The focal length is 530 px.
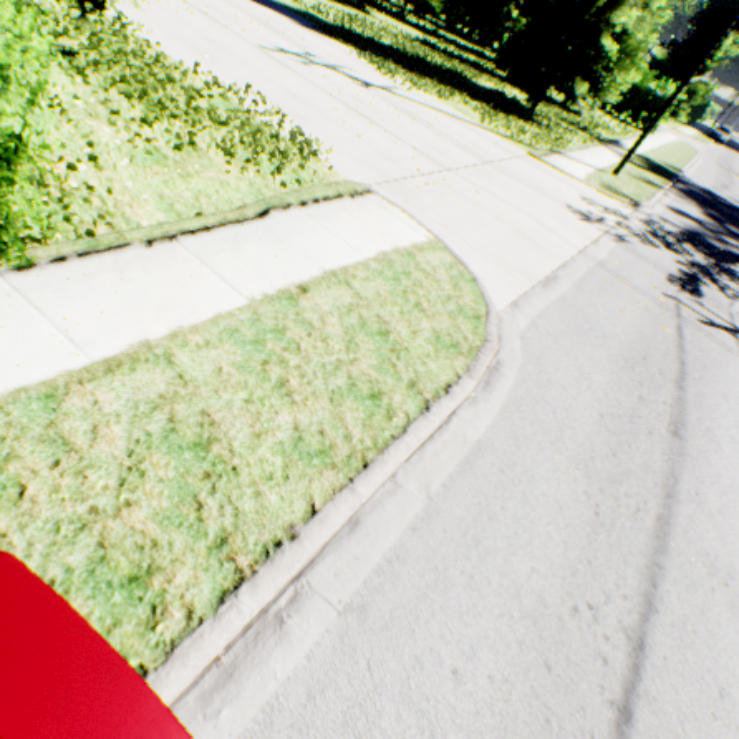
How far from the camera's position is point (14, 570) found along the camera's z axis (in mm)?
1565

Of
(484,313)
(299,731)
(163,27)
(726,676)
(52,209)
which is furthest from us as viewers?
(163,27)

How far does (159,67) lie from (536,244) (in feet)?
24.4

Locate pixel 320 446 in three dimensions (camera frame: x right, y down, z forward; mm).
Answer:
(-395, 611, 4087)

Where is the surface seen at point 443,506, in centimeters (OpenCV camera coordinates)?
(58, 113, 438)

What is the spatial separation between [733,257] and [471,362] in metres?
15.9

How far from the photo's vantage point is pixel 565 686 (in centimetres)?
361

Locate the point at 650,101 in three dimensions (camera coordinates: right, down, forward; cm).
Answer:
(1812, -1739, 3868)

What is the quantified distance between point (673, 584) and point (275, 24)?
57.7ft

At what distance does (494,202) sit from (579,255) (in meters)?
1.97

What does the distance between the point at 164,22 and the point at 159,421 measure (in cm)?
1160

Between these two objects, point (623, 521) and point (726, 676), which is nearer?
point (726, 676)

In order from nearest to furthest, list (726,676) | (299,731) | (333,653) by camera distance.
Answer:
(299,731)
(333,653)
(726,676)

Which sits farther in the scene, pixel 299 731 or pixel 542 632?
pixel 542 632

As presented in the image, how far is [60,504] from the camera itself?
2814 mm

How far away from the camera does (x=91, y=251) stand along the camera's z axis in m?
4.63

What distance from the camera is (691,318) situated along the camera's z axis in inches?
442

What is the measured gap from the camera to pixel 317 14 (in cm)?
2077

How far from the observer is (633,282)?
11437 mm

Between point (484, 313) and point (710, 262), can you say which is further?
point (710, 262)

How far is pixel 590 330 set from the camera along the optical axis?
8529mm

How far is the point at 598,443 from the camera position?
6.20 m

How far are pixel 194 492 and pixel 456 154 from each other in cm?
1212
